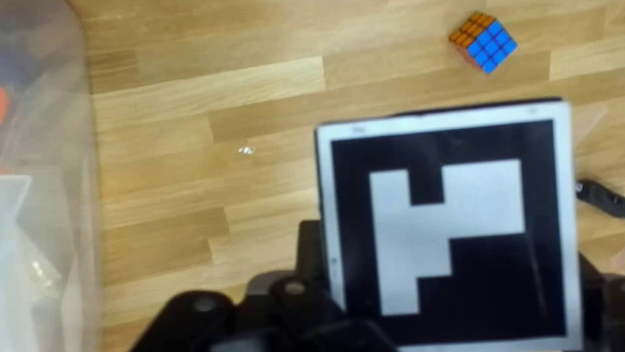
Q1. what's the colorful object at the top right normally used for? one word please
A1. puzzle

Q2. Estimate how far from the lens point x=431, y=30 is. Report lengths in mm. Format: JSON
A2. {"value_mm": 422}

Q3. How far is point x=616, y=167 from where the picture was taken, in mm? Format: JSON
A3. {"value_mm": 508}

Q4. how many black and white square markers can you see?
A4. just one

Q5. What's the distance from my viewpoint to the cube at x=449, y=231, in mm? Format: JSON
A5. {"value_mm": 120}

Q6. Depth reading at point x=64, y=52, in mm? Format: JSON
A6. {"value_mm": 332}

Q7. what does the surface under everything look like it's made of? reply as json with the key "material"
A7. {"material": "wood"}

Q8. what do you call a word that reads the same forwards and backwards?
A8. a palindrome

